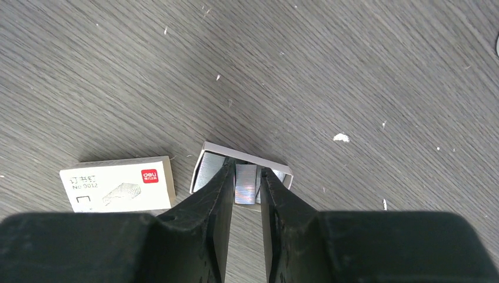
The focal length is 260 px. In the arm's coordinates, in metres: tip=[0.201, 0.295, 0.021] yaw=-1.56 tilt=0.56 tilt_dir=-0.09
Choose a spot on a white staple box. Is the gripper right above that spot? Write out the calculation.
White staple box: at (117, 184)
Spot straight below the gripper: (245, 168)
Error right in the picture ~ -0.071 m
Error up in the picture ~ -0.003 m
Picture right, in the arm's axes = (cos(yaw), sin(yaw)) = (cos(-1.56), sin(-1.56)) = (0.011, -1.000)
Picture up, in the arm's axes = (-sin(yaw), cos(yaw)) = (1.000, 0.011)
Move = error right * picture right + error up * picture up = -0.071 * (0.011, -1.000) + (-0.003) * (1.000, 0.011) = (-0.004, 0.071) m
Target = tip + move = (0.201, 0.295) + (-0.004, 0.071) = (0.197, 0.366) m
Distance to move = sqrt((-0.004)**2 + 0.071**2) = 0.071 m
Lined up (within 0.02 m)? 0.071 >= 0.02, so no
